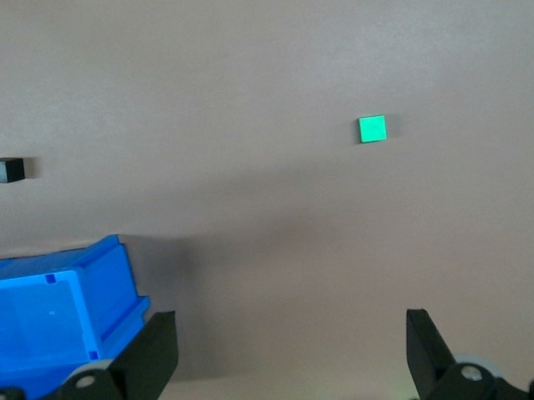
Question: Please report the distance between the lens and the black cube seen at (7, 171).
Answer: 0.599 m

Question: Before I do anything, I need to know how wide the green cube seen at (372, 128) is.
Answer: 0.039 m

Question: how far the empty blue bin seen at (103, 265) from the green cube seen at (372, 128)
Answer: 0.448 m

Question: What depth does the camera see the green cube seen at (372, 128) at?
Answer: 0.563 m

